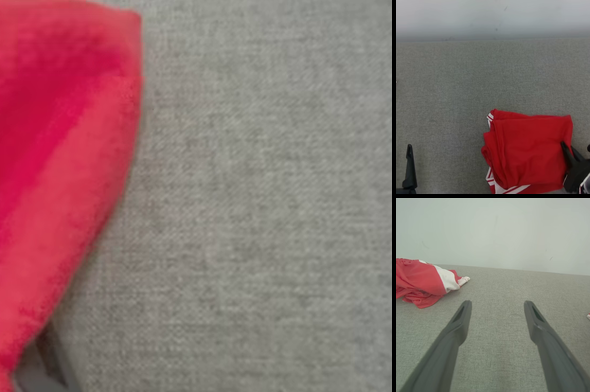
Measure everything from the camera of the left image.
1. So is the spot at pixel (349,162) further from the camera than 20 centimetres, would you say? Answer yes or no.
No
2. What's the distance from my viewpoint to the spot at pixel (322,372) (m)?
Around 0.094 metres.
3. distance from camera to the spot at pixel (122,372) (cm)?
Somewhere near 9.0 centimetres.
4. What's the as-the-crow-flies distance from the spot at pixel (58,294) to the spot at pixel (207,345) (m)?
0.028 metres
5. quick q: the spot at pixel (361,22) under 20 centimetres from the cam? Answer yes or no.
Yes
